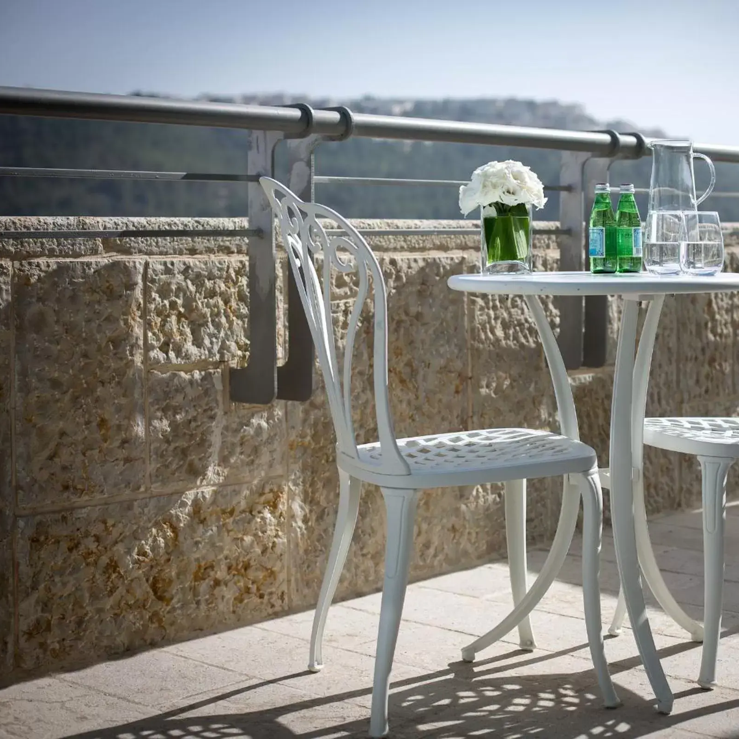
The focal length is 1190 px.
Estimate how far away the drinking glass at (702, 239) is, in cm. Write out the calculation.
Opposite edges: (702, 211), (702, 275)
Real size ≈ 12.5 cm
Apparent size = 275 - 211 = 64 px
Distance from the camera = focal length × real size / apparent size = 1190 × 12.5 / 64 = 232.4 cm
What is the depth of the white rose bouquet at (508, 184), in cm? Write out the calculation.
Opposite edges: (458, 194), (544, 186)
Real size ≈ 16.3 cm
Apparent size = √((544 - 458)² + (194 - 186)²) = 86 px
Distance from the camera = focal length × real size / apparent size = 1190 × 16.3 / 86 = 225.5 cm
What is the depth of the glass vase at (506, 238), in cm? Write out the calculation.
Opposite edges: (501, 203), (501, 273)
Real size ≈ 13.7 cm
Apparent size = 273 - 203 = 70 px
Distance from the camera = focal length × real size / apparent size = 1190 × 13.7 / 70 = 232.9 cm
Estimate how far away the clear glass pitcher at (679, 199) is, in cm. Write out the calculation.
Opposite edges: (683, 140), (683, 273)
Real size ≈ 26.0 cm
Apparent size = 273 - 140 = 133 px
Distance from the camera = focal length × real size / apparent size = 1190 × 26.0 / 133 = 232.6 cm
